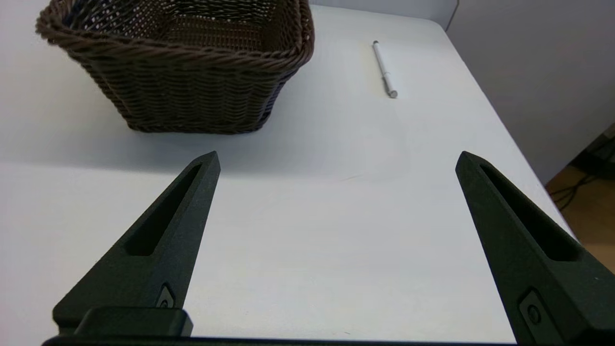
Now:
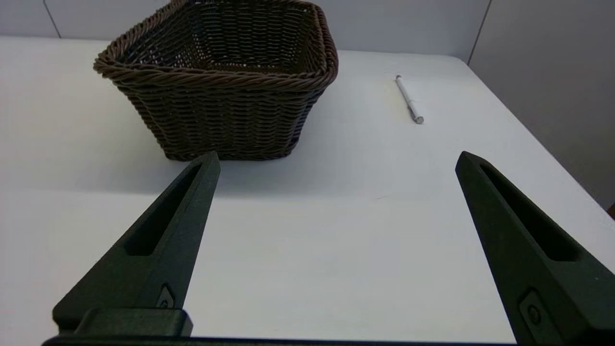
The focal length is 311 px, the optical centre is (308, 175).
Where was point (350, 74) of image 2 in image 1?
[327, 36]
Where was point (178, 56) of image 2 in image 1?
[136, 9]
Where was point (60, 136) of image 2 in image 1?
[0, 95]
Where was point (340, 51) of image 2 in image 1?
[317, 6]
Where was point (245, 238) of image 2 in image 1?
[215, 219]
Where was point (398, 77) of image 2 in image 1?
[375, 42]
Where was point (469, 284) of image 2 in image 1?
[422, 266]
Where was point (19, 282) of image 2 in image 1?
out of view
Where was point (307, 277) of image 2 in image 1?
[276, 259]
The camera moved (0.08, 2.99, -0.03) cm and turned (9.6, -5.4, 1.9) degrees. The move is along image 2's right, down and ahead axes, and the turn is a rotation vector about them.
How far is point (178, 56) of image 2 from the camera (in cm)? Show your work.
Same point in image 1: (136, 9)
Lens distortion: small
Without the rotation = (136, 9) rotated by (-9.6, 5.4, -1.9) degrees = (178, 81)
Shift in y = 81 − 56 = 25 px
Pixels from centre = 81 − 175 = -94 px
Depth = (focal length × move down − pixels from centre × move ahead) / shift = (311 × 2.99 − (-94) × (-0.03)) / 25 = (929.89 − 2.82) / 25 = 927.07 / 25 = 37.1 cm
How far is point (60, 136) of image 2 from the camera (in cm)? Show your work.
Same point in image 1: (0, 95)
Lens distortion: small
Without the rotation = (0, 95) rotated by (-9.6, 5.4, -1.9) degrees = (58, 162)
Shift in y = 162 − 136 = 26 px
Pixels from centre = 162 − 175 = -13 px
Depth = (focal length × move down − pixels from centre × move ahead) / shift = (311 × 2.99 − (-13) × (-0.03)) / 26 = (929.89 − 0.39) / 26 = 929.5 / 26 = 35.8 cm
